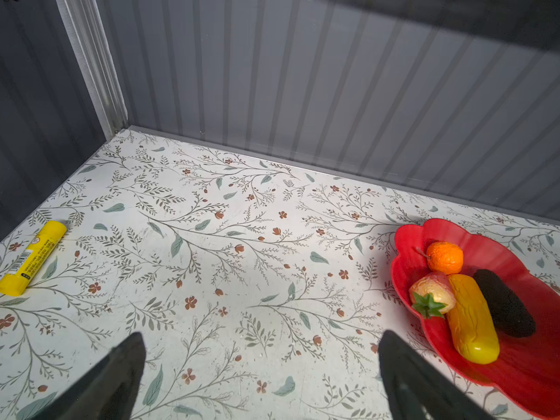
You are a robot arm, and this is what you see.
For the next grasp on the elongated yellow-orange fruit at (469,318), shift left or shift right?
right
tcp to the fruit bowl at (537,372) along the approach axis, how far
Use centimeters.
11.4 centimeters
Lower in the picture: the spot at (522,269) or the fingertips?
the fingertips
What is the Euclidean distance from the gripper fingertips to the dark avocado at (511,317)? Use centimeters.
41.2 centimeters
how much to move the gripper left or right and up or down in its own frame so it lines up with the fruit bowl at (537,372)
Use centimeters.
right 35.2 centimeters, then down 21.8 centimeters
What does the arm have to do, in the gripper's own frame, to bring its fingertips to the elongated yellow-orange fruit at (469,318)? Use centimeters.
right 27.9 centimeters, then down 17.3 centimeters, then forward 15.4 centimeters
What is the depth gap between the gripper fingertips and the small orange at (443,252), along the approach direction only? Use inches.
9.3 inches
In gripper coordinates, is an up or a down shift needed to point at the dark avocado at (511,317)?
down
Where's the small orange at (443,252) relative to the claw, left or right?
right
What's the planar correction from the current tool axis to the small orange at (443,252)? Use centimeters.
right 29.0 centimeters, then down 13.4 centimeters
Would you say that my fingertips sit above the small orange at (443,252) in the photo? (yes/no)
no
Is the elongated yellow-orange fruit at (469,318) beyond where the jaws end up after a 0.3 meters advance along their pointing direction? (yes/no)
no
